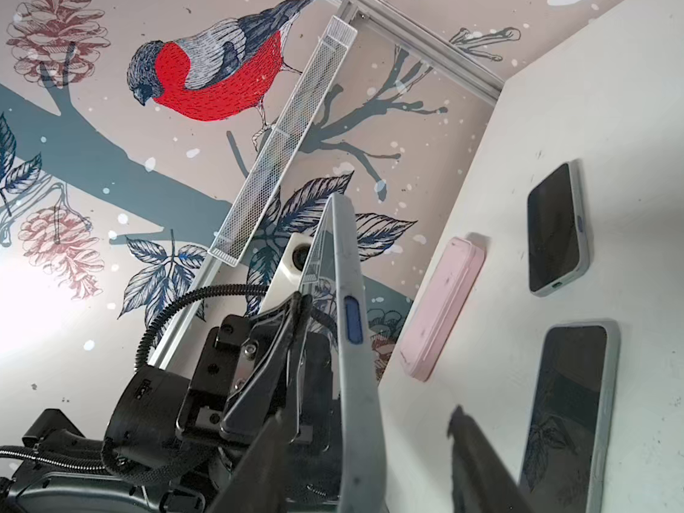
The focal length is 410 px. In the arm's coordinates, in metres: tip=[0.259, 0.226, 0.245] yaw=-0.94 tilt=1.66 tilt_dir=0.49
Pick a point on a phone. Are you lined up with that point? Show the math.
Phone: pixel (562, 469)
Spot straight below the gripper: (370, 436)
Offset right in the image ≈ -0.092 m (as if seen from straight overhead; perspective puts the point's pixel right of the landing spot)
Offset up in the image ≈ 0.169 m (as if seen from straight overhead; perspective puts the point's pixel below the landing spot)
Image right, in the arm's axes = (cos(yaw), sin(yaw)) = (cos(-0.94), sin(-0.94)) = (0.590, -0.808)
Image up, in the arm's axes = (-sin(yaw), cos(yaw)) = (0.808, 0.590)
Move = offset right * image right + offset up * image up = -0.092 * (0.590, -0.808) + 0.169 * (0.808, 0.590) = (0.082, 0.174) m
Goal = tip + move = (0.259, 0.226) + (0.082, 0.174) = (0.341, 0.400) m
Length of the move = sqrt(0.082^2 + 0.174^2) = 0.192 m
Lined up (within 0.02 m)? 0.192 >= 0.02, so no
